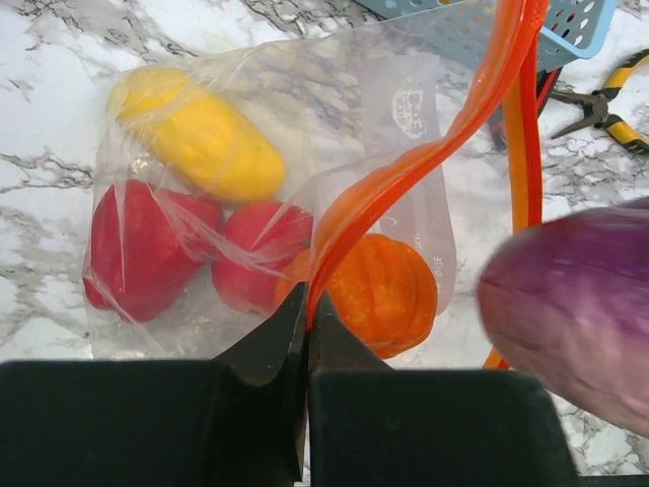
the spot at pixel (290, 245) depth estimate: 24.1 cm
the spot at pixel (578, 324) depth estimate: 9.2 cm
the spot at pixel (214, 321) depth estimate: 28.5 cm
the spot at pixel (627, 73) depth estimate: 38.7 cm
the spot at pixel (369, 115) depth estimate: 33.0 cm
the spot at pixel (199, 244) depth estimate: 24.4 cm
